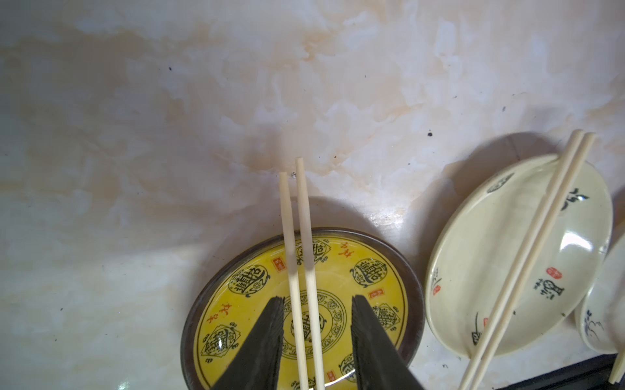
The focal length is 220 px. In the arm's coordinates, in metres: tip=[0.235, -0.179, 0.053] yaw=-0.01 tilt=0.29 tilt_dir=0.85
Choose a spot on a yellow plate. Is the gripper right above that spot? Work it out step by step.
Yellow plate: pixel (361, 266)
Where the gripper would land: (305, 272)
Offset right in the picture ≈ 0.039 m
Offset up in the picture ≈ -0.010 m (as if seen from straight overhead; perspective puts the point's pixel above the landing spot)
Picture right, in the arm's axes = (cos(yaw), sin(yaw)) = (cos(-0.01), sin(-0.01)) = (1.000, -0.010)
Picture up, in the arm's axes = (-sin(yaw), cos(yaw)) = (0.010, 1.000)
Move = offset right · picture right + offset up · picture up = 0.039 · (1.000, -0.010) + (-0.010) · (0.010, 1.000) = (0.039, -0.010) m
Goal = tip + move = (0.235, -0.179) + (0.039, -0.010) = (0.274, -0.189) m
Distance to move = √(0.039² + (-0.010)²) = 0.040 m
Lined up (within 0.02 m)? 0.040 ≥ 0.02, so no
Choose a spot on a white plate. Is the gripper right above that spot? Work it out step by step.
White plate: pixel (482, 234)
Where the gripper would land: (305, 272)
Offset right in the picture ≈ 0.132 m
Offset up in the picture ≈ 0.002 m
Picture right, in the arm's axes = (cos(yaw), sin(yaw)) = (cos(-0.01), sin(-0.01)) = (1.000, -0.010)
Picture up, in the arm's axes = (-sin(yaw), cos(yaw)) = (0.010, 1.000)
Move = offset right · picture right + offset up · picture up = 0.132 · (1.000, -0.010) + 0.002 · (0.010, 1.000) = (0.132, 0.001) m
Goal = tip + move = (0.235, -0.179) + (0.132, 0.001) = (0.367, -0.178) m
Distance to move = √(0.132² + 0.001²) = 0.132 m
Lined up (within 0.02 m)? 0.132 ≥ 0.02, so no
